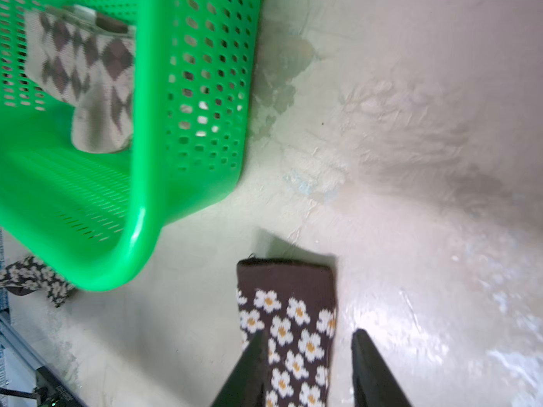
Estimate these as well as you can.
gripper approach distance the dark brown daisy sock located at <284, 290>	8.3 centimetres
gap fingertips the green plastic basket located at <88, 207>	19.0 centimetres
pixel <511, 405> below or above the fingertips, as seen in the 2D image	below
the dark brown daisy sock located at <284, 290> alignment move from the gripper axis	left 2.0 centimetres, down 5.4 centimetres
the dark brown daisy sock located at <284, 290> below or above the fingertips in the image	above
